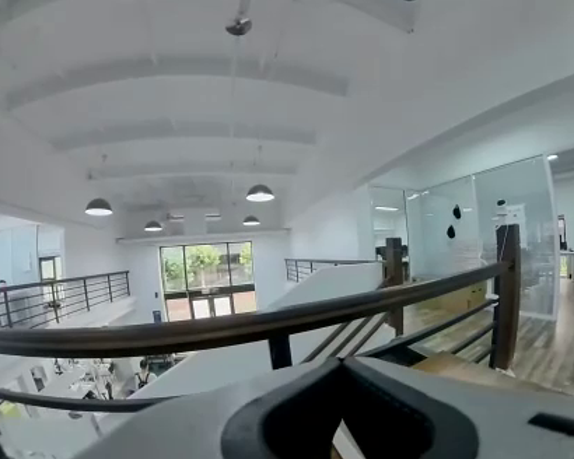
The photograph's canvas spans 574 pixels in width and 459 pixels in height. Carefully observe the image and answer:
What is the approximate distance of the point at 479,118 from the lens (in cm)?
121.5

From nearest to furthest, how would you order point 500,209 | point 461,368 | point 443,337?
point 461,368, point 500,209, point 443,337

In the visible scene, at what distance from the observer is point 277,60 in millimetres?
2752

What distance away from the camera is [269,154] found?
532.9cm

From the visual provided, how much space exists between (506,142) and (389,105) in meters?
1.60

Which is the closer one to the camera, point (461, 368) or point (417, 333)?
point (461, 368)

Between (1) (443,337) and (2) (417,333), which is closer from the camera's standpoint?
(2) (417,333)

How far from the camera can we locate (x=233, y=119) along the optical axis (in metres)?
3.98

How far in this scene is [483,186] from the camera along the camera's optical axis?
2633 mm

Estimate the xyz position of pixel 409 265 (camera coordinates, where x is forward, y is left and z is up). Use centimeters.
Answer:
(385.0, -252.1, -71.6)

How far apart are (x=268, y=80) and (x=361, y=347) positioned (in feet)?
12.98

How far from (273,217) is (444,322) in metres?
6.63

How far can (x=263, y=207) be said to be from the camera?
7.16 m

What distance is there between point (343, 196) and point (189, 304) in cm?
615.1

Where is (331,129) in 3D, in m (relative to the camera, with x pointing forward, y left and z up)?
(3.868, -0.778, 1.943)

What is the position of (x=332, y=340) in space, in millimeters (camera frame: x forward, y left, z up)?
(2061, -457, -1209)

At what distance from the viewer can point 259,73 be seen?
2.93m

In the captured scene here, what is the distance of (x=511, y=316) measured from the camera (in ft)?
3.05

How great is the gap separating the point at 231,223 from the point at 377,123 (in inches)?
215.66

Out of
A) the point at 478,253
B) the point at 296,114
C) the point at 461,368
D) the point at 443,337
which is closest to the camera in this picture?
the point at 461,368

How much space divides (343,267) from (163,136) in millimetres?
4273

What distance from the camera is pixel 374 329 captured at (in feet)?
7.20
